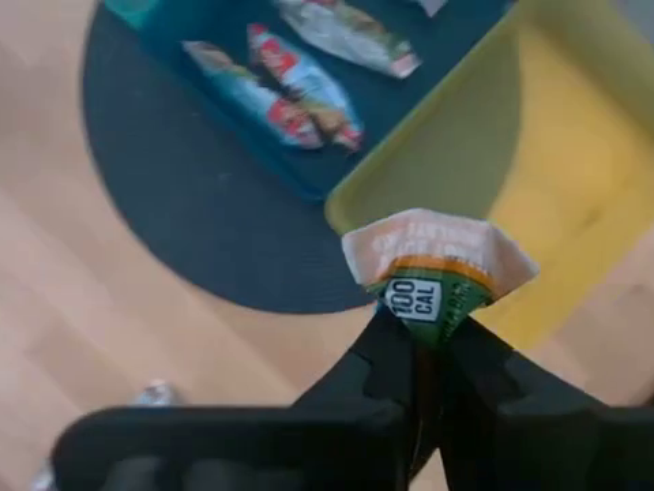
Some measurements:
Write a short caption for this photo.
A black gripper holds a wrapped item near a blue container and a yellow one.
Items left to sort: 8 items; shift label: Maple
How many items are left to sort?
There are 8 items left to sort.
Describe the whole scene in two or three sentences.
A black gripper holds a wrapped item with green, orange and peach colouring above a light wooden surface. Beyond it are a blue container holding several colourful wrapped items and a yellow container beside it. A dark round shape lies on the wood around and beneath part of the containers.
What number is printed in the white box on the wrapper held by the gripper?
The white box on the wrapper shows the number 100, above the letters CAL.
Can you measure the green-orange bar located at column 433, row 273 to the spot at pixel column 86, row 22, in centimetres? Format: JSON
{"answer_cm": 45.8}
